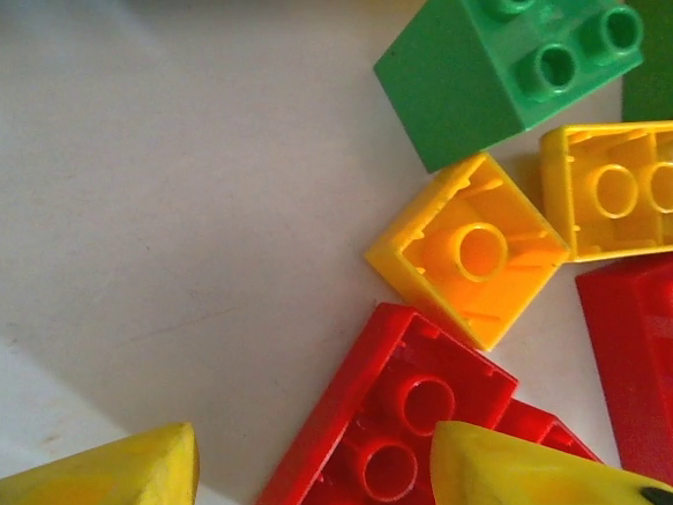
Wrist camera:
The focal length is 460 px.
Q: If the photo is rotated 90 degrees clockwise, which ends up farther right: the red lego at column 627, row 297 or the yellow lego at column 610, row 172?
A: the yellow lego
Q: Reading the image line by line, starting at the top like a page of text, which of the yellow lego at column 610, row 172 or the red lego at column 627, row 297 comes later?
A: the red lego
